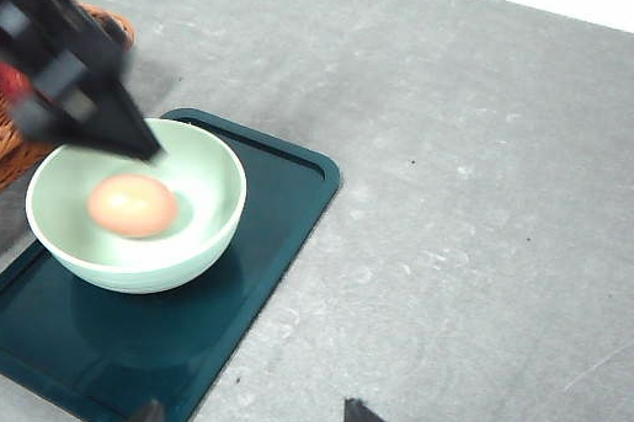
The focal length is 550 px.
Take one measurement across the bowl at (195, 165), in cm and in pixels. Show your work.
Actual size ≈ 12.5 cm
Opposite edges: (41, 241), (244, 176)
Apparent size = √((244 - 41)² + (241 - 176)²) = 213 px
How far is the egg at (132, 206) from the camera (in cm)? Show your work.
Actual size ≈ 5.9 cm
Opposite edges: (88, 206), (176, 206)
Apparent size = 176 - 88 = 88 px
Distance = focal length × actual size / apparent size = 550 × 5.9 / 88 = 36.9 cm
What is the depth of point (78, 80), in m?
0.253
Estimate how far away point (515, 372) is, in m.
0.345
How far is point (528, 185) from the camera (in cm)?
43.9
